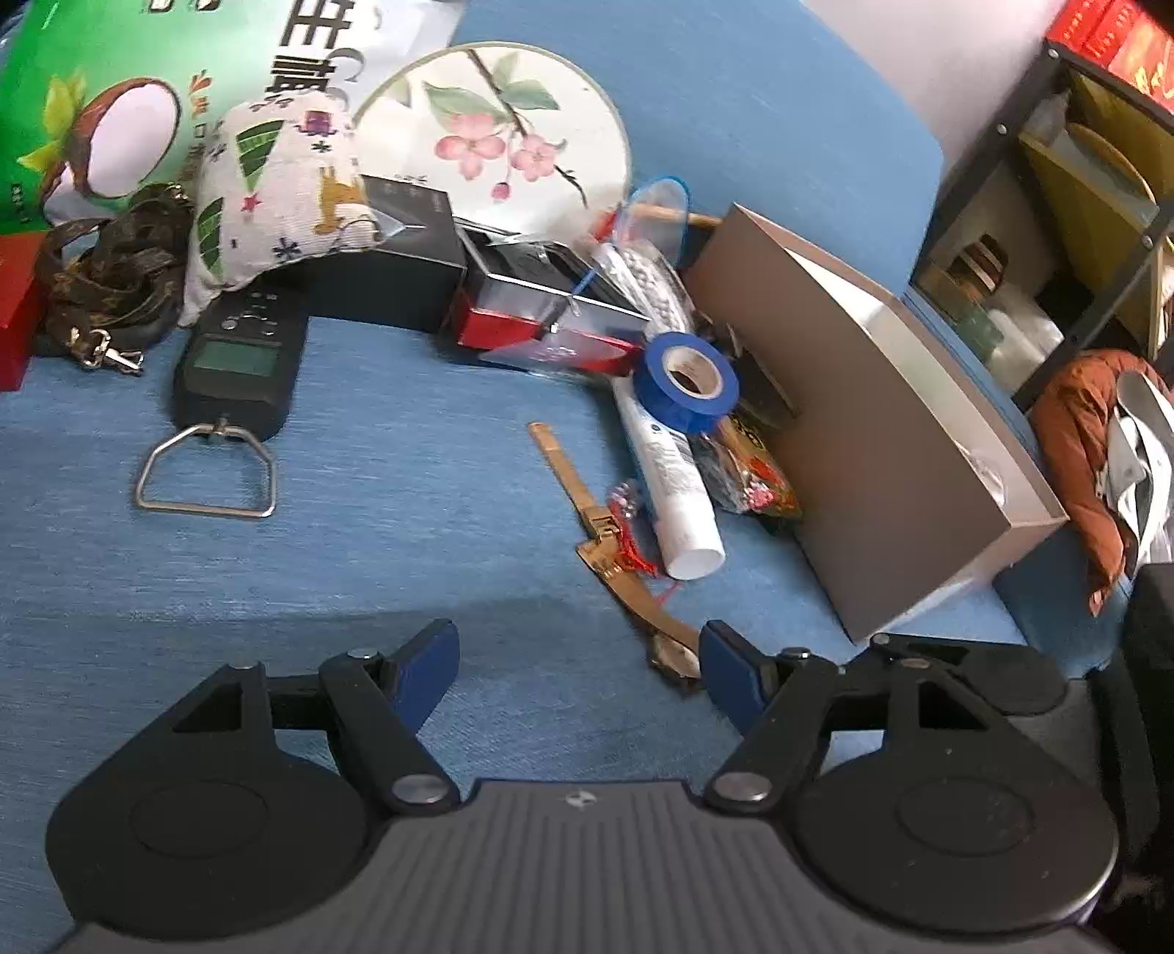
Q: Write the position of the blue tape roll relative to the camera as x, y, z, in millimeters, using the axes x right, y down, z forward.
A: [49, -57, 274]
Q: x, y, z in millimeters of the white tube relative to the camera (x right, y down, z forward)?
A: [45, 4, 244]
